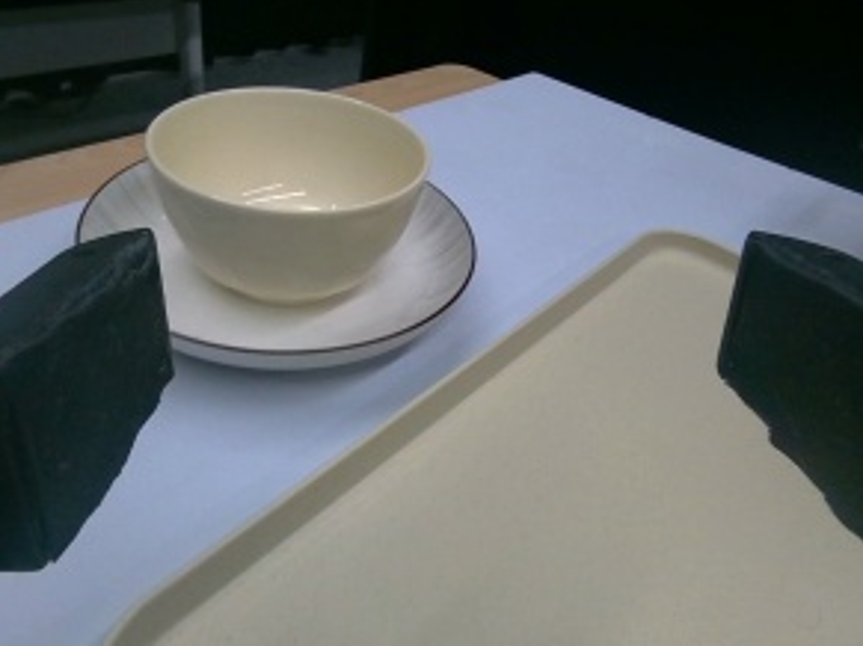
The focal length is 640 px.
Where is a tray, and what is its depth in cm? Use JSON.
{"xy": [573, 505], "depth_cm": 23.0}
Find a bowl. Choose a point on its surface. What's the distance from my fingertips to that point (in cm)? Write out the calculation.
Where the fingertips would meet: at (458, 327), depth ~ 11.2 cm
Bowl: at (289, 164), depth ~ 33.5 cm
Forward = object depth - fingertip depth = 33.5 - 11.2 = 22.3 cm
Right of the fingertips ~ -6.7 cm
Down from the fingertips ~ -7.2 cm
Straight-line distance = sqrt(forward**2 + right**2 + down**2) = sqrt(22.3**2 + (-6.7)**2 + (-7.2)**2) = 24.4 cm
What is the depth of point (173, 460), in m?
0.23
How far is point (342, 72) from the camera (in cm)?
247.8
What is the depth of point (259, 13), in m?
2.29
